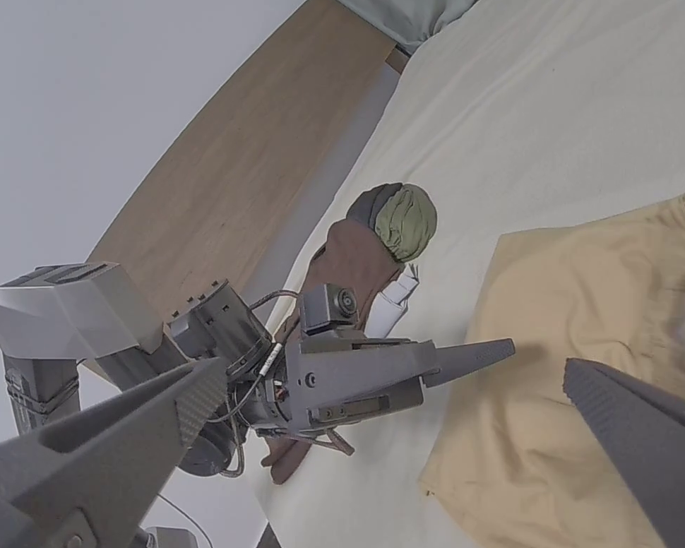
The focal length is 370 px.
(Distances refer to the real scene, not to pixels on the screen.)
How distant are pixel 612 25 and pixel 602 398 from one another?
0.537 m

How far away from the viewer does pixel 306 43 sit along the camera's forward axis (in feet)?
3.725

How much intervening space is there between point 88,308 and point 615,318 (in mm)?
347

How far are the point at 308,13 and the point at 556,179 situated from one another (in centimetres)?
123.7

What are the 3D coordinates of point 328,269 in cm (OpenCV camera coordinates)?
(-2.5, -0.8, 66.3)

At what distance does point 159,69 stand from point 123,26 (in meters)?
0.216

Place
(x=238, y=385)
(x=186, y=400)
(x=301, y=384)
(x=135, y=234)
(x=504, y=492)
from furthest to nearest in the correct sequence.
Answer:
1. (x=135, y=234)
2. (x=238, y=385)
3. (x=504, y=492)
4. (x=301, y=384)
5. (x=186, y=400)

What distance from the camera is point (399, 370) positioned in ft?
0.528

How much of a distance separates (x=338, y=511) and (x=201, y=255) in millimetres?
766

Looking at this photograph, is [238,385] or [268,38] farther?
[268,38]

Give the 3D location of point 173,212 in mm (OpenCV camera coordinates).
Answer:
(-470, -151, 972)

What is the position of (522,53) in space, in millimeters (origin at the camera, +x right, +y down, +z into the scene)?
(324, -387, 525)

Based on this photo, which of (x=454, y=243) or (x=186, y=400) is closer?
(x=186, y=400)

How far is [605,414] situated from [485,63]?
77.6 centimetres

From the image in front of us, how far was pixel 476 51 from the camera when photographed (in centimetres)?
72.2

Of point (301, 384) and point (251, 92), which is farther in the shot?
point (251, 92)

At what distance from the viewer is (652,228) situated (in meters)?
0.207

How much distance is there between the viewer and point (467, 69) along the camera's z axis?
2.329ft

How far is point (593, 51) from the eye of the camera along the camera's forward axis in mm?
356

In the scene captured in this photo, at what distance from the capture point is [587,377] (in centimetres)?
8.2

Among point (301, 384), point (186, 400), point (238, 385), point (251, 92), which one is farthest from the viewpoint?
point (251, 92)

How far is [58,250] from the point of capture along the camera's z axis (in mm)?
874

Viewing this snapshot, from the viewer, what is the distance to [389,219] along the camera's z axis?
1.915 ft
